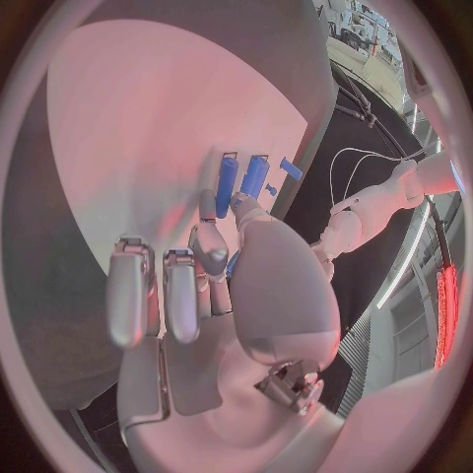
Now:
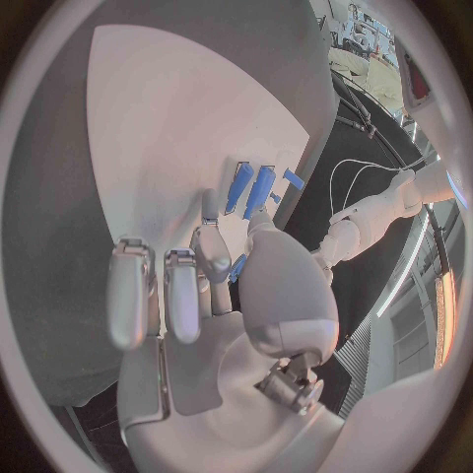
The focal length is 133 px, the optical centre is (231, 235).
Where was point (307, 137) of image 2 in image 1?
[305, 125]
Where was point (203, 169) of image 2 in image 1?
[185, 164]
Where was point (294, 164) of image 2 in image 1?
[291, 153]
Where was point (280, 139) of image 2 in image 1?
[274, 127]
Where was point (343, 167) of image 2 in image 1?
[343, 155]
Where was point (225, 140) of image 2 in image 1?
[209, 129]
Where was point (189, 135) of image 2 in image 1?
[165, 128]
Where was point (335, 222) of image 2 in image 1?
[336, 213]
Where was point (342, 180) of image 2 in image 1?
[342, 170]
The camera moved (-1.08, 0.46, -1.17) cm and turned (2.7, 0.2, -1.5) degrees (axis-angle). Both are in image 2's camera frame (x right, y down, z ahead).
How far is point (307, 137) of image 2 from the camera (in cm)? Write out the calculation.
Same point in image 1: (305, 125)
Lens distortion: too large to triangulate
Depth by eye: about 26.7 cm
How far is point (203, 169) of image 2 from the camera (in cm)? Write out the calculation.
Same point in image 1: (185, 164)
Lens distortion: too large to triangulate
Depth by eye: about 10.9 cm
